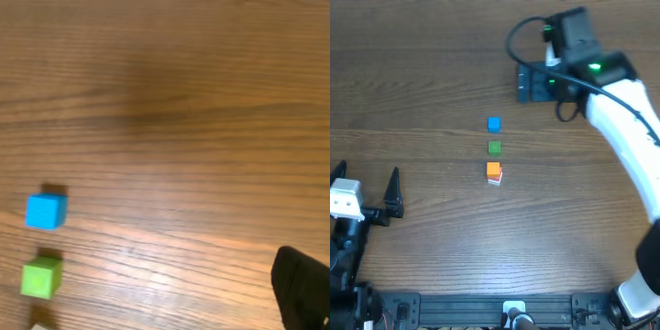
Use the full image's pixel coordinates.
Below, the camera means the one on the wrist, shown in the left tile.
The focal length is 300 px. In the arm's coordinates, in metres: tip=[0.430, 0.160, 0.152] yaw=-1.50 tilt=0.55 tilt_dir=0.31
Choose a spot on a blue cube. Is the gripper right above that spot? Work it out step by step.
Blue cube: pixel (45, 210)
Going straight down, the gripper lands at: (155, 209)
Offset right in the picture ~ -0.092 m
Offset up in the picture ~ -0.002 m
Picture right, in the arm's axes = (cos(yaw), sin(yaw)) = (cos(-1.50), sin(-1.50)) = (0.071, -0.997)
Picture up, in the arm's axes = (-sin(yaw), cos(yaw)) = (0.997, 0.071)
Move = offset right * picture right + offset up * picture up = -0.092 * (0.071, -0.997) + (-0.002) * (0.997, 0.071) = (-0.009, 0.092) m
New position = tip + move = (0.430, 0.160) + (-0.009, 0.092) = (0.421, 0.252) m
Distance to move = sqrt((-0.009)**2 + 0.092**2) = 0.092 m
Lined up (within 0.02 m)? 0.092 >= 0.02, so no
